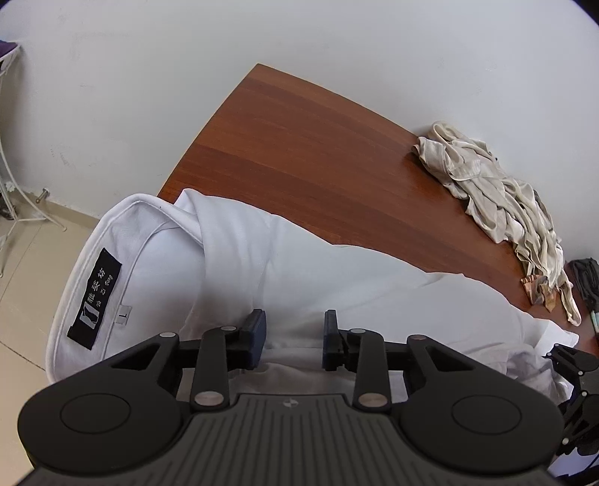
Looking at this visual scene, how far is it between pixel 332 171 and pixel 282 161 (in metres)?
0.065

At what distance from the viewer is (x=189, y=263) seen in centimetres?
17.7

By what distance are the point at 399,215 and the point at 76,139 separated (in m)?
0.883

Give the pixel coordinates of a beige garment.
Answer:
(498,194)

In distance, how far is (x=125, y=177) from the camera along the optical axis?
28.78 inches

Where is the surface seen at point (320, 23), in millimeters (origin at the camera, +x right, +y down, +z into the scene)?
(50, -425, 395)

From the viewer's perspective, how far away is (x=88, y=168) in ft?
2.289

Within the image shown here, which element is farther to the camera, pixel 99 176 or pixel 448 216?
pixel 99 176

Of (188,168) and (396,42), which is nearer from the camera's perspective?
(188,168)

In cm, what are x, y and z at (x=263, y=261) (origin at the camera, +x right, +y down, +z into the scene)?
(-1.9, 0.7, 17.4)

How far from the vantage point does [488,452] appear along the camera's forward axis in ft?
0.115

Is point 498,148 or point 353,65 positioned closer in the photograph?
point 353,65

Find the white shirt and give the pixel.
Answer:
(300,262)

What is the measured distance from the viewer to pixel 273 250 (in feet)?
0.602

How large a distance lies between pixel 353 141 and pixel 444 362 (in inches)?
14.87

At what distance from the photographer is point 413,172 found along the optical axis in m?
0.423

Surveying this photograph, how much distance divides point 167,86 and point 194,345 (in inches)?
24.91

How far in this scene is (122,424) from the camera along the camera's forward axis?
0.147ft

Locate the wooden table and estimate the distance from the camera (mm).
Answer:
(300, 150), 325 mm

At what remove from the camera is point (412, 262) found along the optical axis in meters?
0.287
